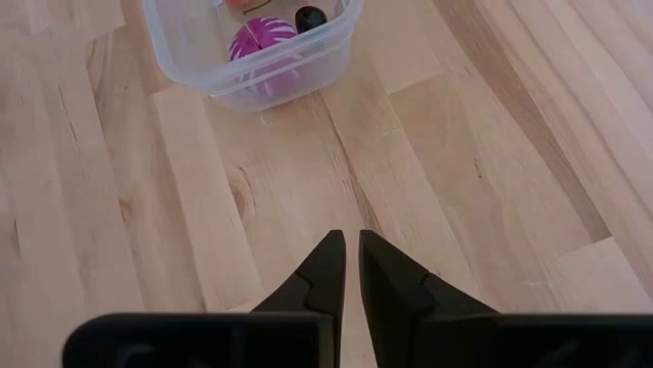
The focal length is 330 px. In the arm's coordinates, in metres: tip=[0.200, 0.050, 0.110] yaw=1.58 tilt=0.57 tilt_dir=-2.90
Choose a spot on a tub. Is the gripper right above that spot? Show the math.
Tub: pixel (297, 66)
Spot straight below the gripper: (367, 248)
Error right in the image ≈ -0.042 m
Error up in the image ≈ 0.113 m
Image right, in the arm's axes = (cos(yaw), sin(yaw)) = (cos(1.58), sin(1.58)) = (-0.009, 1.000)
Image up, in the arm's axes = (-sin(yaw), cos(yaw)) = (-1.000, -0.009)
Move = error right · image right + error up · image up = -0.042 · (-0.009, 1.000) + 0.113 · (-1.000, -0.009) = (-0.113, -0.043) m
Goal = tip + move = (0.200, 0.050) + (-0.113, -0.043) = (0.087, 0.007) m
Distance to move = √((-0.113)² + (-0.043)²) = 0.121 m
Lined up (within 0.02 m)? 0.121 ≥ 0.02, so no
